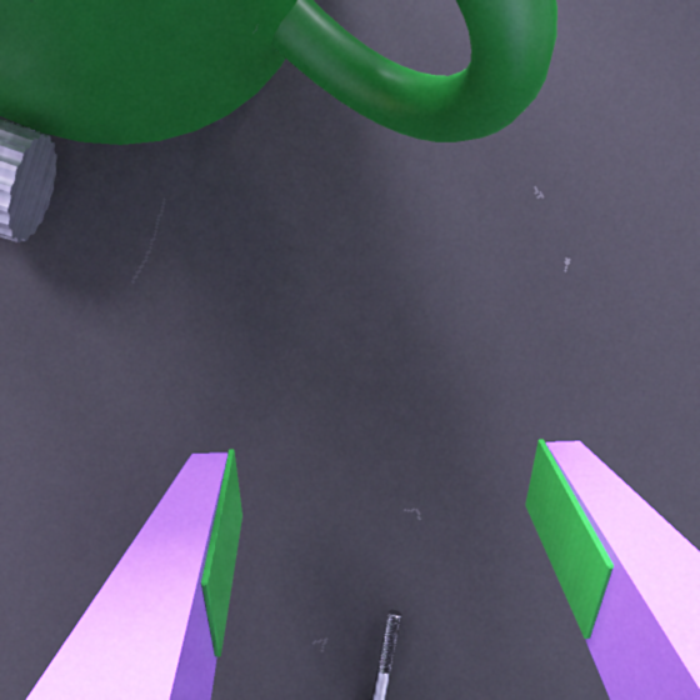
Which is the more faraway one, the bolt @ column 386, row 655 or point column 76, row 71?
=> the bolt @ column 386, row 655
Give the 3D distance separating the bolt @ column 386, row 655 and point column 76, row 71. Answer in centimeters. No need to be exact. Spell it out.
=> twelve centimetres
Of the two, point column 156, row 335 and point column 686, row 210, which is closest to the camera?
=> point column 156, row 335
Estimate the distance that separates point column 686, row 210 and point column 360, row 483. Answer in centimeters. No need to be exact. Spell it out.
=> ten centimetres
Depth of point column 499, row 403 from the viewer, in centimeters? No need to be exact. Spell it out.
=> thirteen centimetres
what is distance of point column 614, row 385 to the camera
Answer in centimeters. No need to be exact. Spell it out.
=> fourteen centimetres
